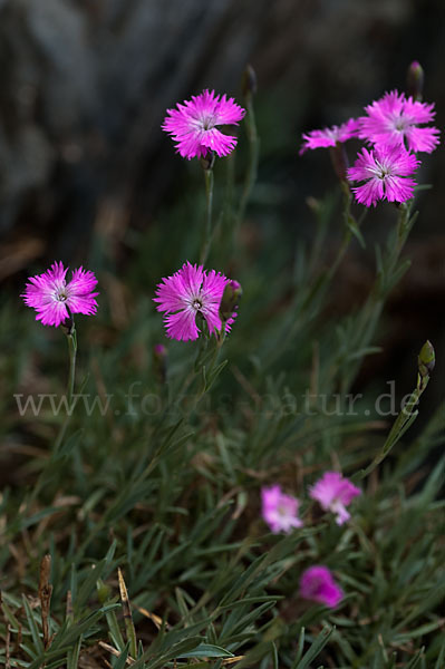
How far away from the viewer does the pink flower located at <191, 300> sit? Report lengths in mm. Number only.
286
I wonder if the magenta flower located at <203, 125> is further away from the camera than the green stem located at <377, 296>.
No.
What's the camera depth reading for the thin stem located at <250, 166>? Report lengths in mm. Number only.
384
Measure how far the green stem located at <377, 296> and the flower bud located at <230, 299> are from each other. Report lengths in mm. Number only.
101
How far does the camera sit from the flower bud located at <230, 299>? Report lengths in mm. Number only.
277
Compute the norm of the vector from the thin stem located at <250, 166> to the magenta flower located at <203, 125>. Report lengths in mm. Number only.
88
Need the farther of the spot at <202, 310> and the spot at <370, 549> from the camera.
spot at <370, 549>
